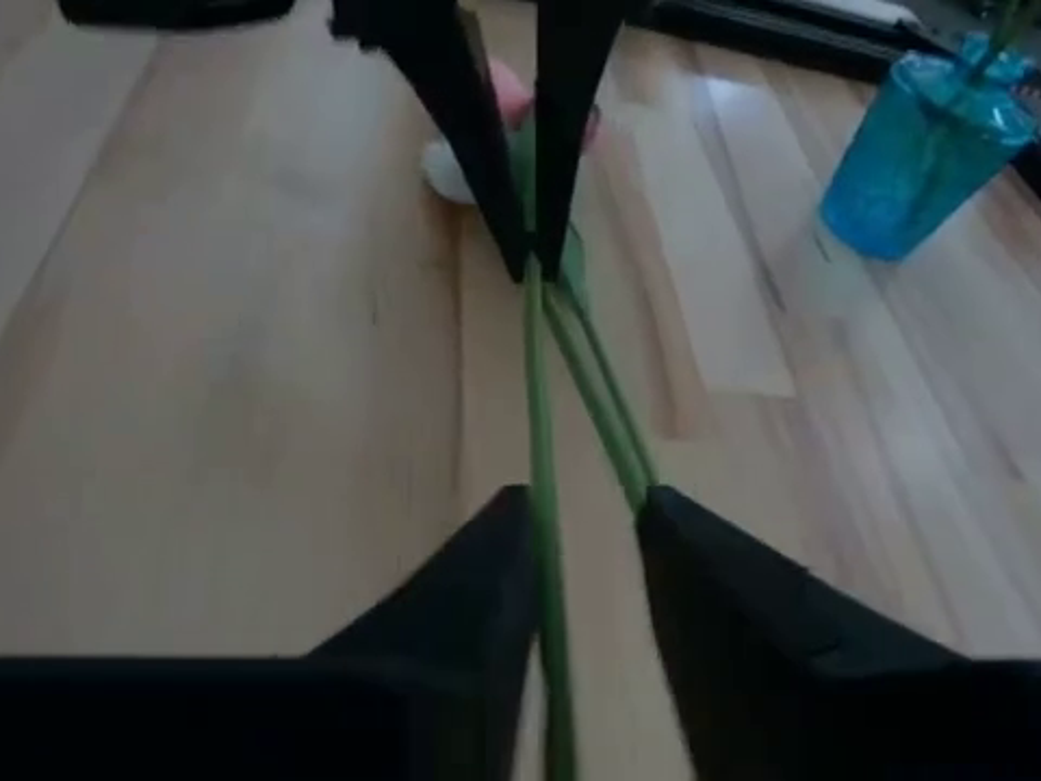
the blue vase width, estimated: 6.2 cm.
